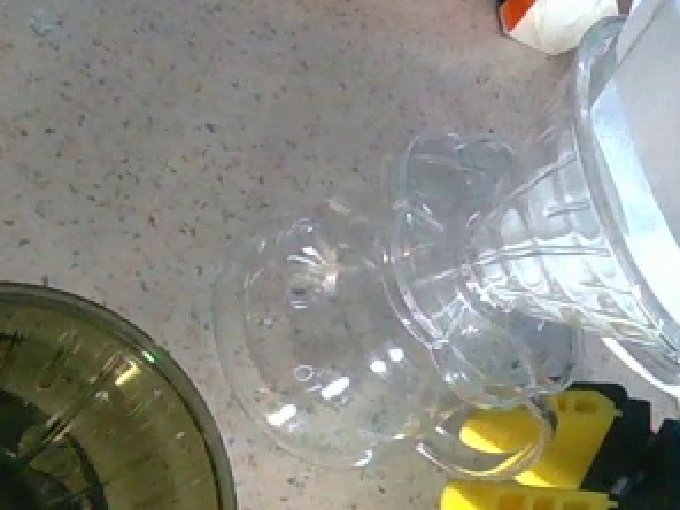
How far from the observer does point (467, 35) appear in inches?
19.93

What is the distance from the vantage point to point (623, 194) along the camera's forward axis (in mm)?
206

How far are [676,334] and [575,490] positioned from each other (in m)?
0.13

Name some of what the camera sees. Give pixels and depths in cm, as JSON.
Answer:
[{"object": "olive dripper", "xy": [44, 442], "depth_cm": 23.4}]

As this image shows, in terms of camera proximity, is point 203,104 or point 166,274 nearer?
point 166,274

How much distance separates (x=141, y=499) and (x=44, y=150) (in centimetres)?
13.7

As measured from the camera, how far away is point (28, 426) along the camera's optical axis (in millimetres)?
232

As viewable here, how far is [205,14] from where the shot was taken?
1.241ft

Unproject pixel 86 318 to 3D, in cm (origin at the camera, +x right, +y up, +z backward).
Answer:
(-5.8, -1.4, -21.4)

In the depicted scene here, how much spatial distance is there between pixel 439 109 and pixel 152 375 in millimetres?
285

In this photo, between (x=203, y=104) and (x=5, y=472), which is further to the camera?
(x=203, y=104)

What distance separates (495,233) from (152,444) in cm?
10.7

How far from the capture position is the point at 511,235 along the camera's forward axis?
24.4 cm

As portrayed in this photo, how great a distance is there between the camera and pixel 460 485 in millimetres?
339

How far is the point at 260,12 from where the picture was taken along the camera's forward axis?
0.40m

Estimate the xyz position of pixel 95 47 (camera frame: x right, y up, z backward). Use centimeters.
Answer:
(-8.9, 7.7, -33.8)

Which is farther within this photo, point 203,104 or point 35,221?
point 203,104

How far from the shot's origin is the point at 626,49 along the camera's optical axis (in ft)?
0.73
